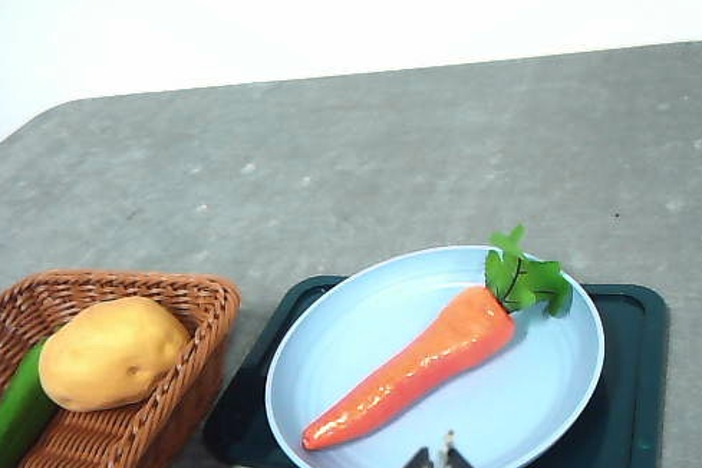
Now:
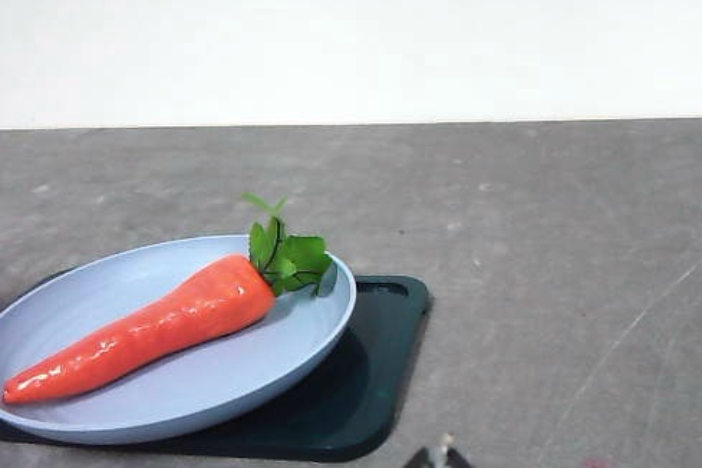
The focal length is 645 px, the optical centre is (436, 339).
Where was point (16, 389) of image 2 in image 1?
[313, 438]
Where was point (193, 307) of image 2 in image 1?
[448, 349]
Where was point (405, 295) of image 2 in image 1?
[641, 310]
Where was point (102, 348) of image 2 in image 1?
[379, 395]
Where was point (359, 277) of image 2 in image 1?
[588, 289]
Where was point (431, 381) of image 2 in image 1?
[686, 421]
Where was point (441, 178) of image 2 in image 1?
[648, 134]
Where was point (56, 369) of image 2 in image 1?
[344, 416]
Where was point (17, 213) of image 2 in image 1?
[236, 201]
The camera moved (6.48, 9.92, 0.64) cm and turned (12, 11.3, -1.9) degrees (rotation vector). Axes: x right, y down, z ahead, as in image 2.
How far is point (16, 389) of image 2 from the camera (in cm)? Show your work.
In image 1: (313, 438)
Lens distortion: small
Without the rotation = (313, 438) rotated by (-12, -11.3, 1.9) degrees = (156, 588)
Parallax in y = 588 - 389 = 199 px
Pixels from centre = 588 - 339 = 249 px
Depth = (focal length * move down - pixels from centre * move ahead) / parallax = (645 * 9.92 - 249 * 0.64) / 199 = (6398.4 - 159.36) / 199 = 6239.04 / 199 = 31.4 cm
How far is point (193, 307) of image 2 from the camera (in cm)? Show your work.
In image 1: (448, 349)
Lens distortion: small
Without the rotation = (448, 349) rotated by (-12, -11.3, 1.9) degrees = (315, 487)
Parallax in y = 487 - 307 = 180 px
Pixels from centre = 487 - 339 = 148 px
Depth = (focal length * move down - pixels from centre * move ahead) / parallax = (645 * 9.92 - 148 * 0.64) / 180 = (6398.4 - 94.72) / 180 = 6303.68 / 180 = 35.0 cm
